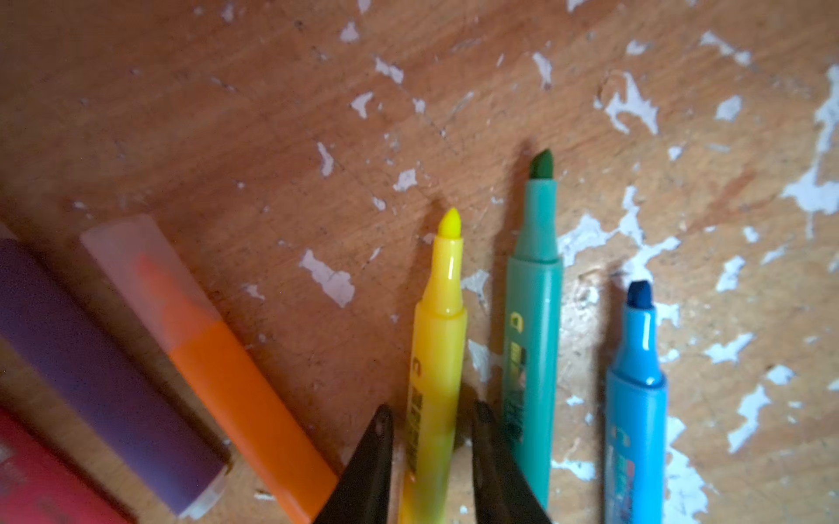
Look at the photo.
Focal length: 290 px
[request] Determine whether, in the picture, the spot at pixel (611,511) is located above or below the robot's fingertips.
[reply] Below.
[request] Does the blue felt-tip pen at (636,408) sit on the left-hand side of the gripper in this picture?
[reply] No.
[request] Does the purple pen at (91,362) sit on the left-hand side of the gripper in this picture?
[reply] Yes.
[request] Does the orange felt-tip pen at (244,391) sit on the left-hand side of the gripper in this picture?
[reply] Yes.
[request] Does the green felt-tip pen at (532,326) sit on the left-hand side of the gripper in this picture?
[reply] No.
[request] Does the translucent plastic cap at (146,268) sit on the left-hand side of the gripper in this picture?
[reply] Yes.
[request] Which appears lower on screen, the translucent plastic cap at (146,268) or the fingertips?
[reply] The fingertips.
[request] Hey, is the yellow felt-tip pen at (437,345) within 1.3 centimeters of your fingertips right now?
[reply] No.
